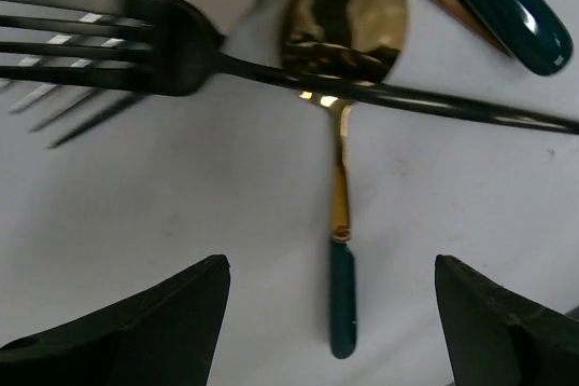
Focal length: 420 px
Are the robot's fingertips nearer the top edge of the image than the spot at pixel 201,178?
no
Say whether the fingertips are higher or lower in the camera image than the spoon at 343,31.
lower
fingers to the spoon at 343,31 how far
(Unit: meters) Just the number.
0.076
